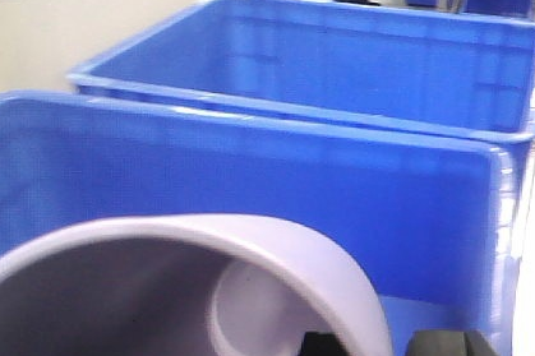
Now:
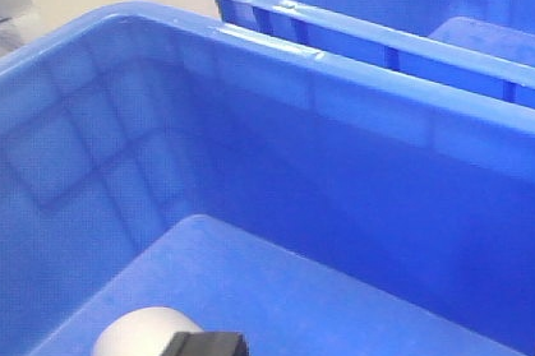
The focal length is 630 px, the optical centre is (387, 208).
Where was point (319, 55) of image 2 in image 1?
[166, 107]
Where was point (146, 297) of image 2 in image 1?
hidden
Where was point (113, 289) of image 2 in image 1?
hidden
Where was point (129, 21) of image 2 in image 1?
[19, 101]
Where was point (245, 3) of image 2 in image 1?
[100, 87]
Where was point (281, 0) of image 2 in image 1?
[127, 83]
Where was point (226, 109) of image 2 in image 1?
[95, 155]
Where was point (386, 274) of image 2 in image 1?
hidden
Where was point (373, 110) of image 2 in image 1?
[204, 135]
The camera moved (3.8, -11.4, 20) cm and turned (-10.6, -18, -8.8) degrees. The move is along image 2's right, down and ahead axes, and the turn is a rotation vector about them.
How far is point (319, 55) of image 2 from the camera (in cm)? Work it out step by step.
In image 1: (166, 107)
Lens distortion: small
With the camera's turn undone = (166, 107) rotated by (10.6, 18, 8.8) degrees = (393, -27)
Shift in y = -27 − 55 = -82 px
Pixels from centre = -27 − 208 = -235 px
Depth = (focal length × move down − pixels from centre × move ahead) / shift = (630 × (-11.4) − (-235) × 20) / (-82) = (-7182 − (-4700)) / (-82) = -2482 / (-82) = 30.3 cm
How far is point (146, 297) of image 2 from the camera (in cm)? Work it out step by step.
In image 1: hidden, so can't triangulate
Estimated depth ≈ 40.7 cm
